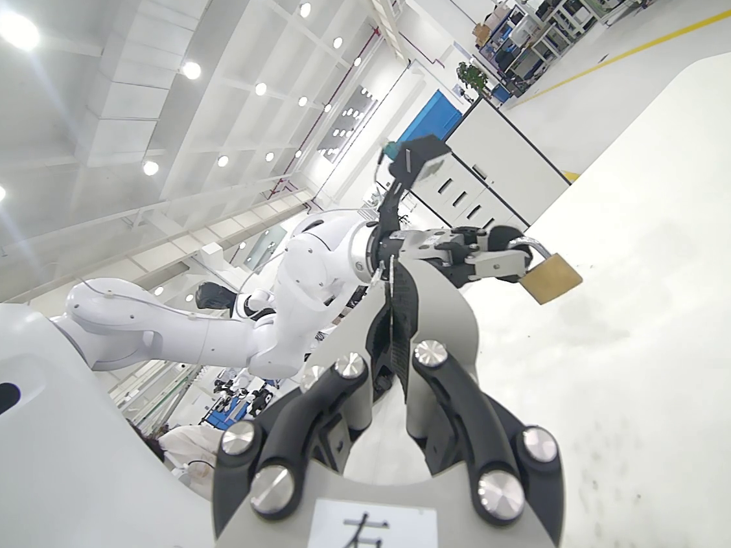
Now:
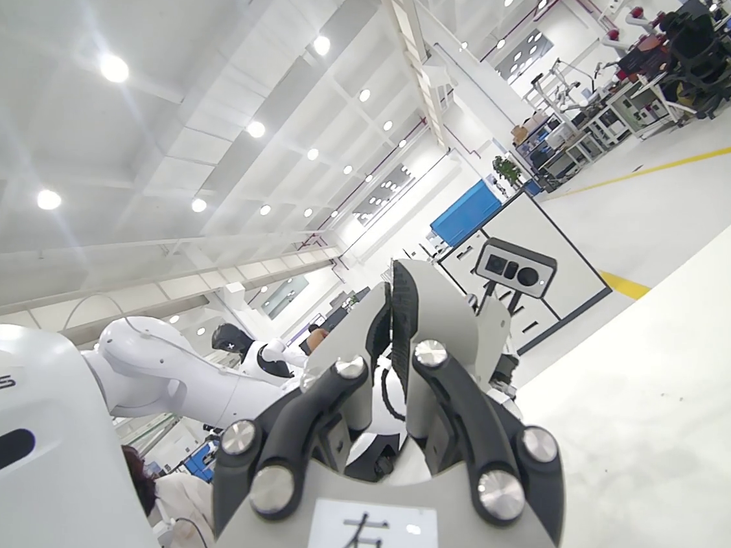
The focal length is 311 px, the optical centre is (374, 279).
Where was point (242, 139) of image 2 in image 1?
[178, 84]
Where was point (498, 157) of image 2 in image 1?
[461, 64]
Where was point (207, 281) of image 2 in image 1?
[181, 247]
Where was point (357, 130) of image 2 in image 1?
[305, 53]
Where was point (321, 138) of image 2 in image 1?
[266, 68]
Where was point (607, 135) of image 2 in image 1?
[573, 24]
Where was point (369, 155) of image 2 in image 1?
[323, 81]
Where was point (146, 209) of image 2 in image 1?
[97, 182]
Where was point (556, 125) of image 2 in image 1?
[520, 18]
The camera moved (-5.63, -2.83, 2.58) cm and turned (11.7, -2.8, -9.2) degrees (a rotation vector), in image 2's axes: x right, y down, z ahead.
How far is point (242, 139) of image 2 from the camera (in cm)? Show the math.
Match in image 1: (178, 84)
Lens distortion: too large to triangulate
Depth by eye ≈ 415.8 cm
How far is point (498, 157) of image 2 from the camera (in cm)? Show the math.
Match in image 1: (461, 64)
Lens distortion: small
With the camera's turn undone = (461, 64) rotated by (-11.7, 2.8, 9.2) degrees = (493, 160)
Disparity in x = 493 - 498 = -5 px, too small to triangulate
Depth by eye ≈ 629.7 cm
